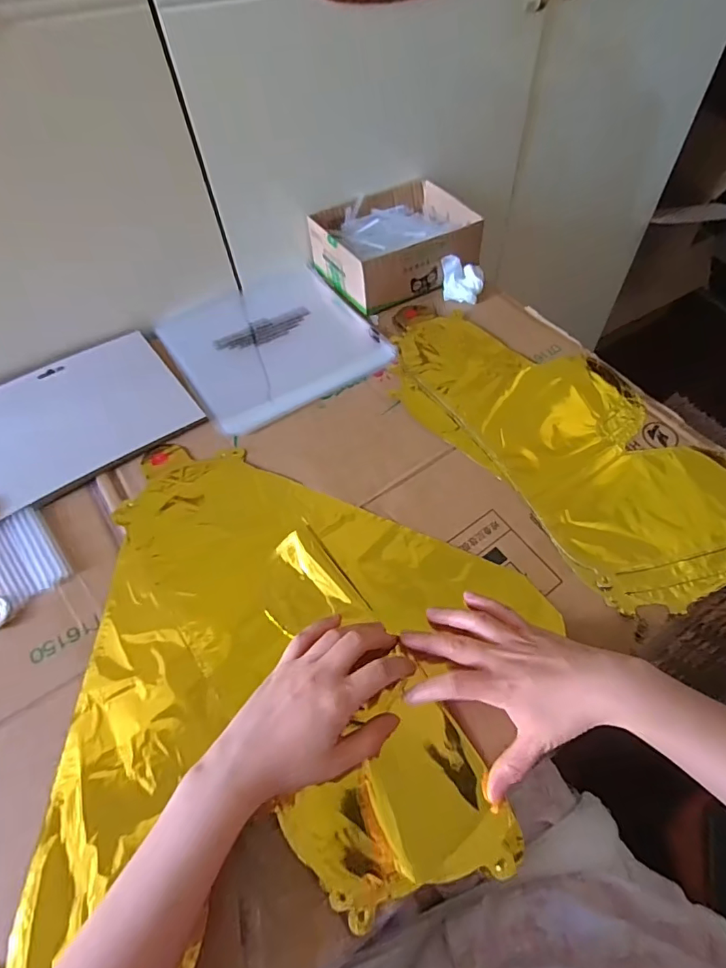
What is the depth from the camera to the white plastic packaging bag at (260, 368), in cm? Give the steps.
Edge pixels: (197, 399), (366, 319)
Real size across the line of sight: about 21.8 cm
Size in pixels = sqrt((366 - 197)^2 + (399 - 319)^2) = 187 px
Focal length: about 490 px
Distance from the camera = focal length * real size / size in pixels = 490 * 21.8 / 187 = 57.1 cm
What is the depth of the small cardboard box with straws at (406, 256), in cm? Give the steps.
Edge pixels: (318, 274), (481, 217)
Real size across the line of sight: about 22.0 cm
Size in pixels = sqrt((481 - 318)^2 + (274 - 217)^2) = 173 px
Distance from the camera = focal length * real size / size in pixels = 490 * 22.0 / 173 = 62.3 cm
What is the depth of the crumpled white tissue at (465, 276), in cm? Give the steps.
Edge pixels: (456, 255), (456, 303)
Real size across the line of sight: about 5.9 cm
Size in pixels = 303 - 255 = 48 px
Distance from the camera = focal length * real size / size in pixels = 490 * 5.9 / 48 = 60.2 cm
